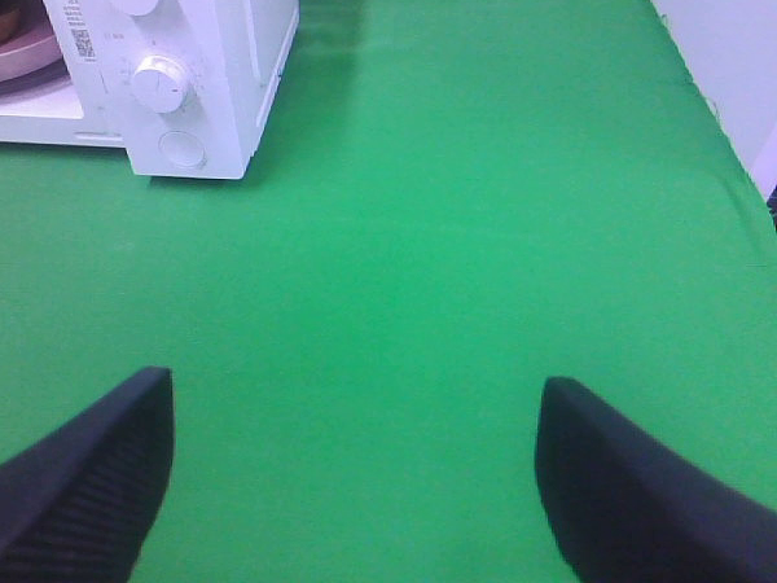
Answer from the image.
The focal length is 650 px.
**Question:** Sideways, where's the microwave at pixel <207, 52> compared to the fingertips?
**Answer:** 101mm left

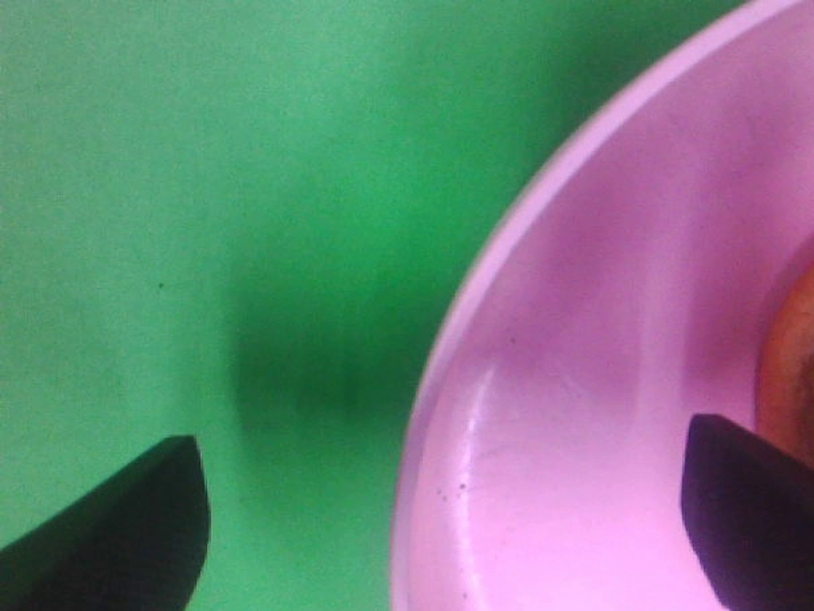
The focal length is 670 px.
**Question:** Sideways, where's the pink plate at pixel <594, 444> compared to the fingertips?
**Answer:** 33mm right

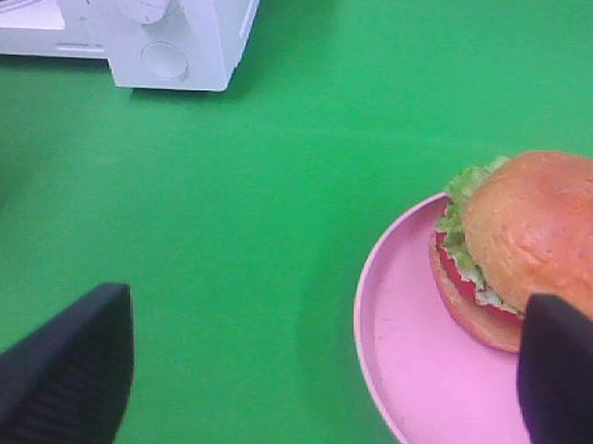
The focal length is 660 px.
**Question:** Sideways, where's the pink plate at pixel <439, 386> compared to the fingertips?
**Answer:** 62mm right

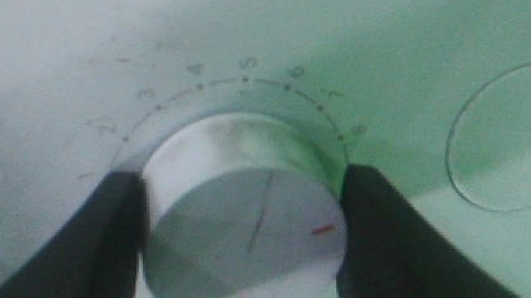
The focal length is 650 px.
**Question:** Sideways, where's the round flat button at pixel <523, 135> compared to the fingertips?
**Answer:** 60mm right

